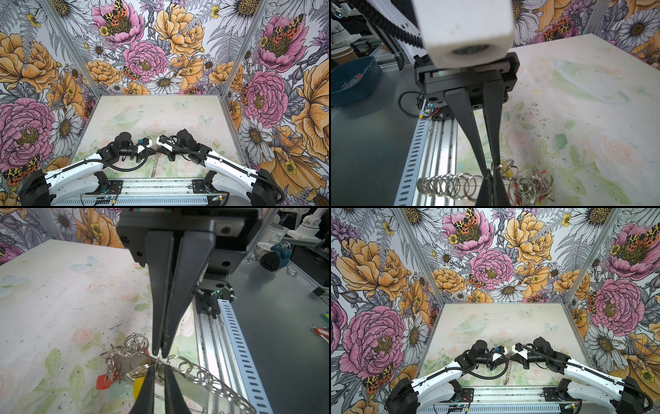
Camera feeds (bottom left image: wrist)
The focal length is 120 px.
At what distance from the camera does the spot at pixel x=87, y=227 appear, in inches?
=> 24.1 in.
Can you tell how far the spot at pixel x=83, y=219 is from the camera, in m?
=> 0.584 m.
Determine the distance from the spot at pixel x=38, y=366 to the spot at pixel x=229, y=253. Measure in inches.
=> 14.3 in.
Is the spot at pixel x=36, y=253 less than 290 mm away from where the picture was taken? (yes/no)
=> No.
